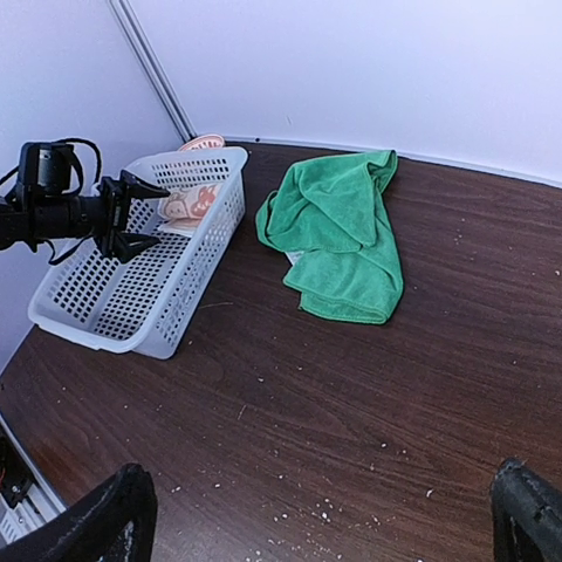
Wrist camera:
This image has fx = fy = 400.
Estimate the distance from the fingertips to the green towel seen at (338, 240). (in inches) 17.0in.
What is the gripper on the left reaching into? A white plastic basket
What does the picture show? A black robot gripper reaches into a white plastic basket holding a patterned item, beside a crumpled green cloth on a dark wood-grain surface scattered with small pale specks.
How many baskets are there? One
